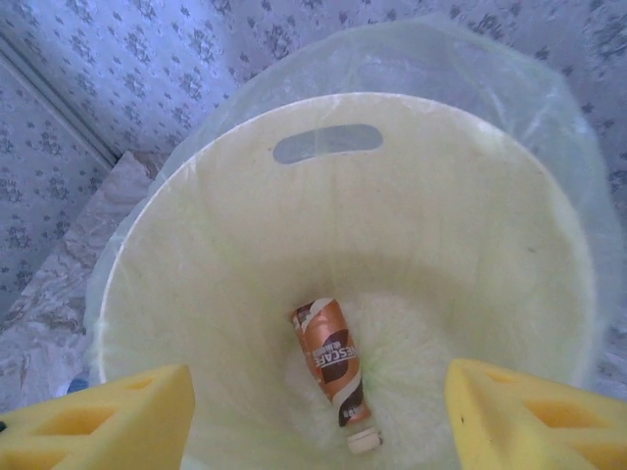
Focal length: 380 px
[request] If the robot's other arm moved the bin at <441, 226> into line with this gripper, toward which side of the image would it move it?
a. left
b. right
[reply] a
[request] In this photo, would you say the brown-labelled bottle at <330, 357> is down or up from the bin at <441, 226>?
a. down
b. up
[reply] a
[request] Must the gripper travel right to line up horizontally with the brown-labelled bottle at <330, 357>, which stays where it is?
a. Yes
b. No
[reply] a
